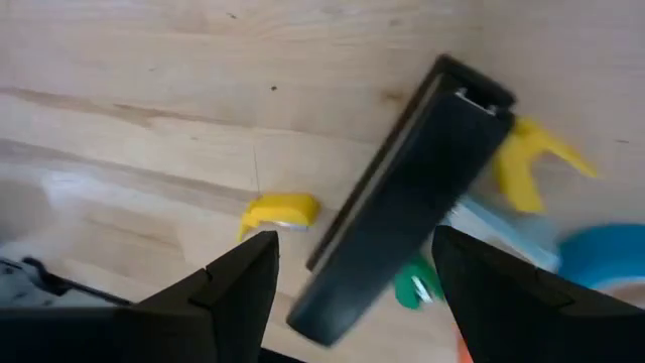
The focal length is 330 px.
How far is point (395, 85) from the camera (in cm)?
15.0
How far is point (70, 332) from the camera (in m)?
0.036
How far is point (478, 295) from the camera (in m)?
0.080
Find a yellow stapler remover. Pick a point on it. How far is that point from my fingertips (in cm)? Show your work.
Where the fingertips would meet: at (355, 240), depth: about 10.9 cm
Yellow stapler remover: at (285, 210), depth: about 19.2 cm
Ahead = object depth - fingertip depth = 19.2 - 10.9 = 8.3 cm
Right of the fingertips: about -3.3 cm
Down from the fingertips: about -0.3 cm
Total distance = sqrt(ahead^2 + right^2 + down^2) = sqrt(8.3^2 + (-3.3)^2 + (-0.3)^2) = 8.9 cm
